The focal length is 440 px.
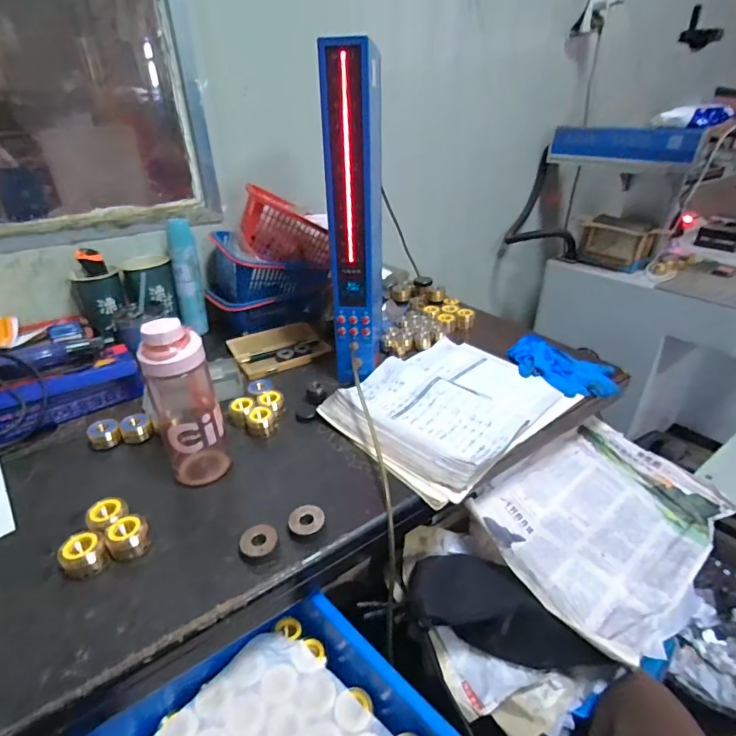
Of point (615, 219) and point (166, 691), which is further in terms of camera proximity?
point (615, 219)

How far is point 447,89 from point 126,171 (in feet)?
6.59

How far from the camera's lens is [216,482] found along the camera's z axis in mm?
571

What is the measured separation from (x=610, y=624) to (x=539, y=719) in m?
0.14

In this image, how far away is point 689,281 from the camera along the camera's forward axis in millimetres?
1146

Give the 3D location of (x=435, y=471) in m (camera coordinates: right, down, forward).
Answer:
(0.087, 0.132, 0.564)

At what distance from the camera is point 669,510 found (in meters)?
0.70

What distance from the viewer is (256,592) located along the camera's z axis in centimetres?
44.4

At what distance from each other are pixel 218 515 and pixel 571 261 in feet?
4.01

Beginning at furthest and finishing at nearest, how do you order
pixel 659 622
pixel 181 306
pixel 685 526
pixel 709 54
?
pixel 709 54
pixel 181 306
pixel 685 526
pixel 659 622

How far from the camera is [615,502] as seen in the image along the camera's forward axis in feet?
2.33

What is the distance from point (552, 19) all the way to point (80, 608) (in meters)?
1.53

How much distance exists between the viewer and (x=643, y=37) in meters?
1.17

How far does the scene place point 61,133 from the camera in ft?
7.29

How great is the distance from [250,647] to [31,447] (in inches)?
16.66

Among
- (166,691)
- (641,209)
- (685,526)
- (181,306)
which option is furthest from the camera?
(641,209)

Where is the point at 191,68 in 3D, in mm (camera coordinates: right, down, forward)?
(-320, -543, 796)

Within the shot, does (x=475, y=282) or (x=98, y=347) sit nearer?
(x=98, y=347)

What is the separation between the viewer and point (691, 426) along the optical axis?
5.168ft

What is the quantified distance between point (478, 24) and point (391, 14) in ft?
0.80

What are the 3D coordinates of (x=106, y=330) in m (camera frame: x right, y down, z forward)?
(-0.482, -0.070, 0.809)

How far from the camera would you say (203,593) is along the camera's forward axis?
0.44 meters

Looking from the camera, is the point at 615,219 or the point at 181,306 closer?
the point at 181,306
